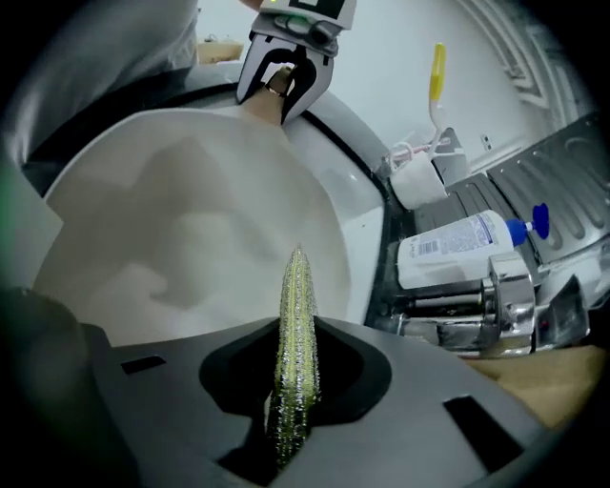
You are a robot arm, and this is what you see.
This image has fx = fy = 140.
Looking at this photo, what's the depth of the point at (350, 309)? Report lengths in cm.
16.0 cm

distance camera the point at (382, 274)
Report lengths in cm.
15.8 cm

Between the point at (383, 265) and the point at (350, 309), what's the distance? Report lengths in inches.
2.7 in

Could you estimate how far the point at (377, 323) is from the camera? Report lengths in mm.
132 mm

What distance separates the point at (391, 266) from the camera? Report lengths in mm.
170 mm

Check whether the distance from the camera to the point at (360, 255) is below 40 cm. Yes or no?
Yes

